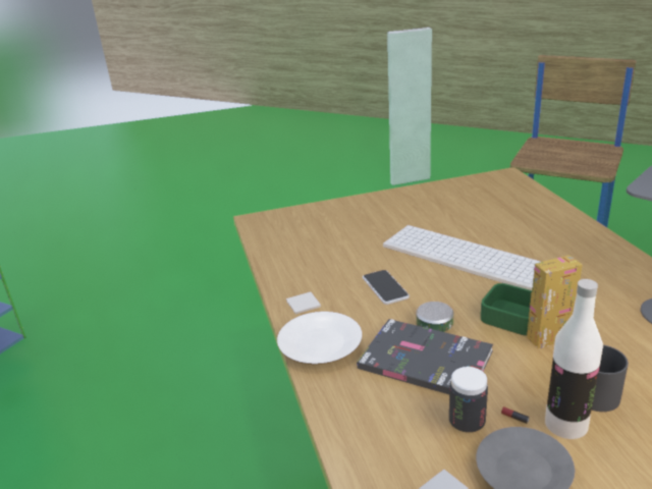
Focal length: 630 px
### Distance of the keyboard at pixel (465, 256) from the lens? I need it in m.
1.66

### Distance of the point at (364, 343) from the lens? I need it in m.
1.39

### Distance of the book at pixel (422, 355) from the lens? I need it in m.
1.31

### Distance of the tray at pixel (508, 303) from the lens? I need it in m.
1.48

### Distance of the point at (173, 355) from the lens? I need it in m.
2.48

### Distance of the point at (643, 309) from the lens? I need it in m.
1.41

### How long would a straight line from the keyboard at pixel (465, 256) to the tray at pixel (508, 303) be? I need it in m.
0.22

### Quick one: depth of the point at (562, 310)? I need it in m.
1.30

